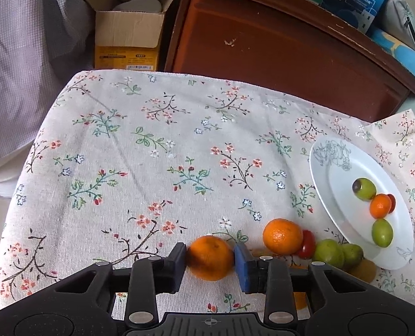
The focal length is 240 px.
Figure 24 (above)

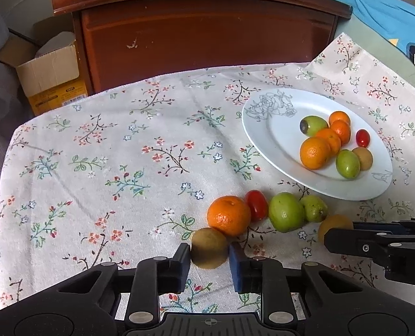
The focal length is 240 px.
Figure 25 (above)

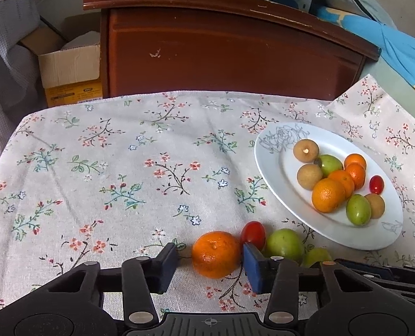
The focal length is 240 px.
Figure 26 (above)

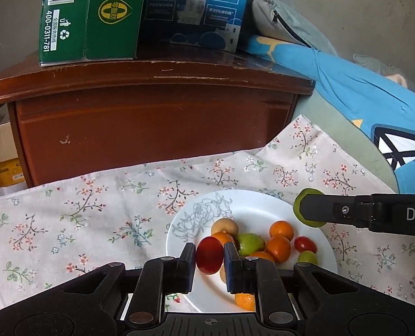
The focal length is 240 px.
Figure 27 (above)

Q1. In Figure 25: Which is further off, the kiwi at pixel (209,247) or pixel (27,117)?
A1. pixel (27,117)

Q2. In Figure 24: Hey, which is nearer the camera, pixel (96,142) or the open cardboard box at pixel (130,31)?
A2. pixel (96,142)

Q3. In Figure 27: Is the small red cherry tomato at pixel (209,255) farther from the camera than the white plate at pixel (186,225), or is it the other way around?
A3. the white plate

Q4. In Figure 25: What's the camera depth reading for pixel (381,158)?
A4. 0.249 m

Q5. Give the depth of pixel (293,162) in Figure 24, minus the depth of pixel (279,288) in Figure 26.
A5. 0.200 m

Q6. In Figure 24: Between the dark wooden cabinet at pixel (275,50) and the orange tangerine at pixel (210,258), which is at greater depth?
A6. the dark wooden cabinet

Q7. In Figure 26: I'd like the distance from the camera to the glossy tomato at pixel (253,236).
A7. 0.169 m

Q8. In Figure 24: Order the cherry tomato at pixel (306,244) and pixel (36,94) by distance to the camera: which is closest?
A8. the cherry tomato at pixel (306,244)

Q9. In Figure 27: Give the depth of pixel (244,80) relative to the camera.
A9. 0.320 m

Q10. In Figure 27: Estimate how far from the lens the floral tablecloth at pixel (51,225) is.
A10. 0.238 m

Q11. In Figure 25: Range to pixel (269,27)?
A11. 0.336 m

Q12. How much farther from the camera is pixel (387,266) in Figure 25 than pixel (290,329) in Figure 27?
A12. 0.042 m

